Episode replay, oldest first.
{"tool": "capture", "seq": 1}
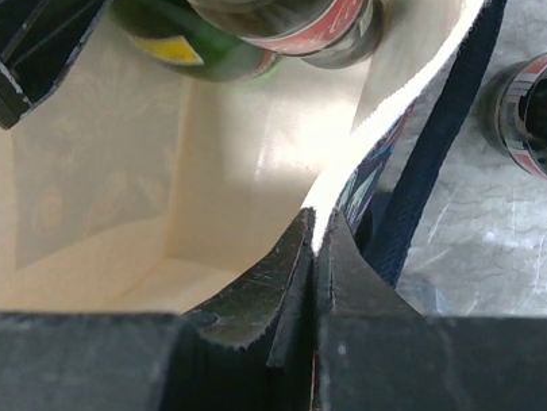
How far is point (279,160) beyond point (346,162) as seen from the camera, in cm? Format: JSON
{"answer_cm": 24.3}
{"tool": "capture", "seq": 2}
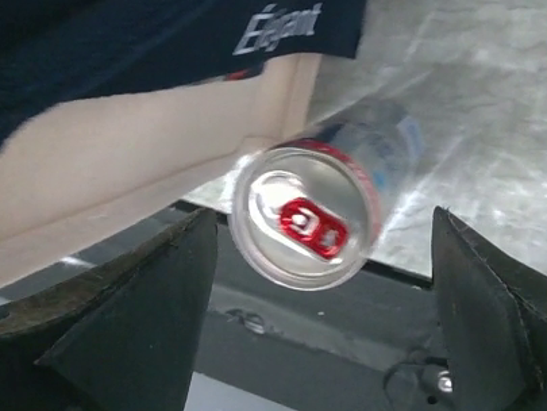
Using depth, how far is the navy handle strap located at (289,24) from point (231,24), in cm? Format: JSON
{"answer_cm": 4.6}
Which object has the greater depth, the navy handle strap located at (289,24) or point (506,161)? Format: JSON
{"answer": "point (506,161)"}
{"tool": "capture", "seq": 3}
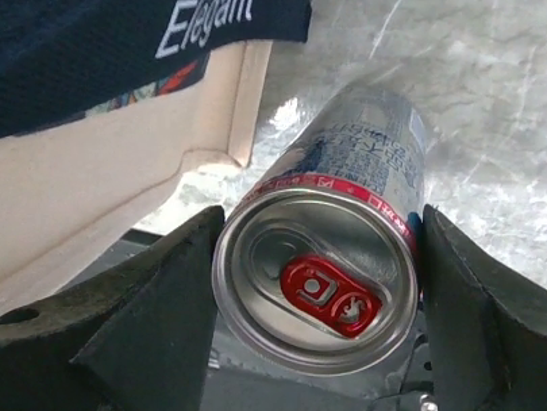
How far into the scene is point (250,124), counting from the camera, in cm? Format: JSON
{"answer_cm": 26.9}
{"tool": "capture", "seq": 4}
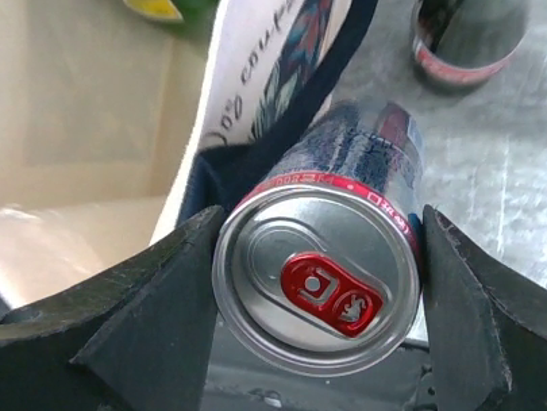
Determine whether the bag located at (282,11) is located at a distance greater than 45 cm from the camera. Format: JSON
{"answer": false}
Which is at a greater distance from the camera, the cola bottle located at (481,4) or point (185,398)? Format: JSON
{"answer": "cola bottle located at (481,4)"}
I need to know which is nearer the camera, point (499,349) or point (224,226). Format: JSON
{"answer": "point (499,349)"}
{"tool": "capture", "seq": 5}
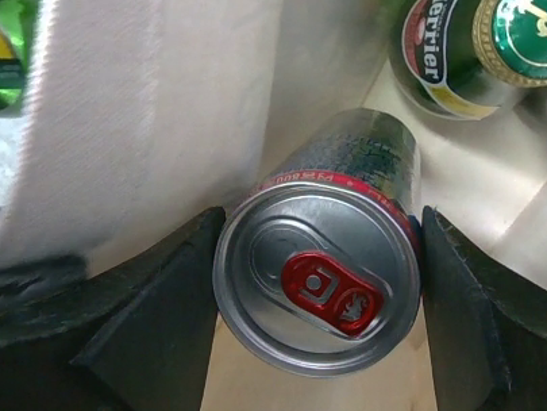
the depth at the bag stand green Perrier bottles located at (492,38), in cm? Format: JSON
{"answer_cm": 11.7}
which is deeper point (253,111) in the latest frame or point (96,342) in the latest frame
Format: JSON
{"answer": "point (253,111) in the latest frame"}
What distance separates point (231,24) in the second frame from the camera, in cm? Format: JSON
{"answer_cm": 18.7}
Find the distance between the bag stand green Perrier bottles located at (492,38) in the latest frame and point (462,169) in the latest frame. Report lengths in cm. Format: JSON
{"answer_cm": 19.5}
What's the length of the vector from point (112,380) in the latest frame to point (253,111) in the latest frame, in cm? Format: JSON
{"answer_cm": 8.4}
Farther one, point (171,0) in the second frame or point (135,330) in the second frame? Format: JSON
{"answer": "point (171,0) in the second frame"}
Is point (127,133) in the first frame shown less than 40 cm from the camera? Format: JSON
{"answer": true}
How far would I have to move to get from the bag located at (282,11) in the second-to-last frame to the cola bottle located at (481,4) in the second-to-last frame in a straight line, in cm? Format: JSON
{"answer_cm": 8.3}
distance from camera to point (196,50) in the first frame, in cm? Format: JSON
{"answer_cm": 25.6}
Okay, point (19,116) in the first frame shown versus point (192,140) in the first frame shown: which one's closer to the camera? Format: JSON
{"answer": "point (19,116) in the first frame shown"}
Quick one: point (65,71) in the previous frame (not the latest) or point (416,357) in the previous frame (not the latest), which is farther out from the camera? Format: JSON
{"answer": "point (416,357) in the previous frame (not the latest)"}
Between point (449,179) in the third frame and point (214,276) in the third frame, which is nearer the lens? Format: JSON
{"answer": "point (214,276) in the third frame"}
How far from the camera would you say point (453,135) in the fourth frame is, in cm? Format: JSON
{"answer_cm": 38.8}
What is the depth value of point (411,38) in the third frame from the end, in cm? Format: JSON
{"answer_cm": 23.7}
